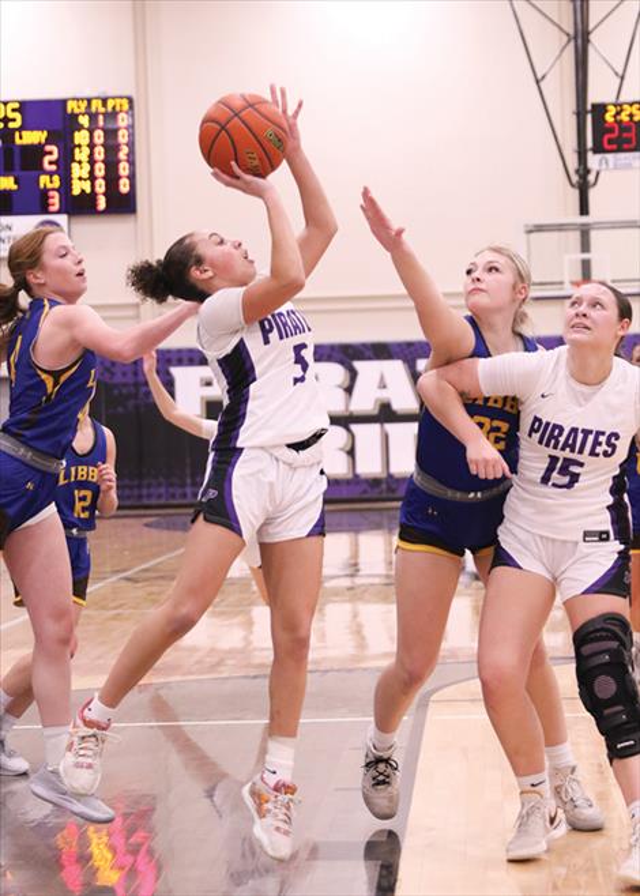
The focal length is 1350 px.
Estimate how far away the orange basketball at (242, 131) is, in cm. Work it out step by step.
Endpoints: (198, 136), (286, 136)
Actual size ≈ 29.7 cm
Size in pixels = 286 − 198 = 88 px
Distance = focal length × actual size / size in pixels = 1350 × 29.7 / 88 = 455.6 cm
